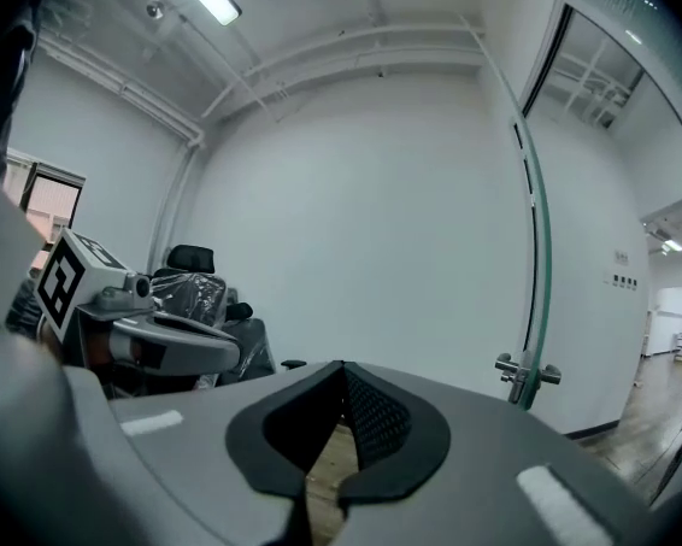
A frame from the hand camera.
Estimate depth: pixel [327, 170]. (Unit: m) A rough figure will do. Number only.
1.3
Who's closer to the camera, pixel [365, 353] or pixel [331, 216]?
pixel [365, 353]
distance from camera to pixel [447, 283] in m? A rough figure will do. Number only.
1.0
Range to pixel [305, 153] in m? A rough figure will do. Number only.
1.4
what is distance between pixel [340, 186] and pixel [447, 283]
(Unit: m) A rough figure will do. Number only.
1.0
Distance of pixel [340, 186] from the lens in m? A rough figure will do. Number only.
1.3
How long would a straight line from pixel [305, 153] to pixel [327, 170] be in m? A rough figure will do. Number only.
0.3
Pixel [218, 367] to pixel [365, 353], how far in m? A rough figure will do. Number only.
1.1
